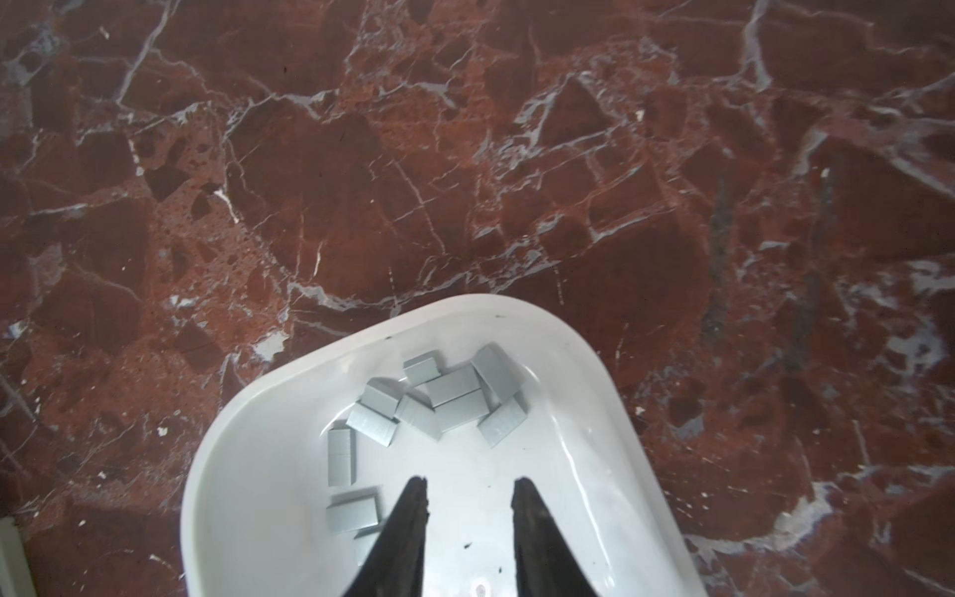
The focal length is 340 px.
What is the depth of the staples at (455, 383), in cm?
17.7
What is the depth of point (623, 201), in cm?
19.2
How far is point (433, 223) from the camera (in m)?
0.200
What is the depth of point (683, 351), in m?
0.177
